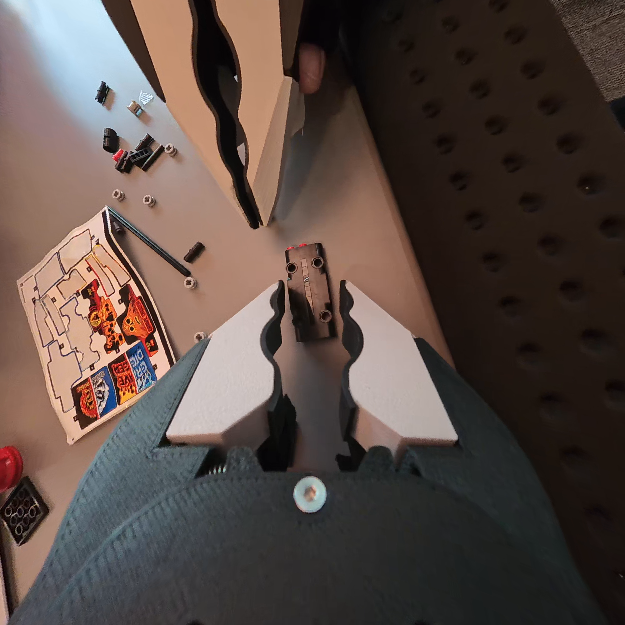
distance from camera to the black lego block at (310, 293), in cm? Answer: ~15.3 cm
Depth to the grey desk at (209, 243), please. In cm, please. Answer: ~18.0 cm
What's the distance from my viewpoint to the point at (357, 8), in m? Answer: ~0.156 m
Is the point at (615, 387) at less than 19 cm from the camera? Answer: yes
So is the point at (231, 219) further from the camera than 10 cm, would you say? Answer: yes
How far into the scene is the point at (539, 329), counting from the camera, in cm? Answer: ~11.4 cm
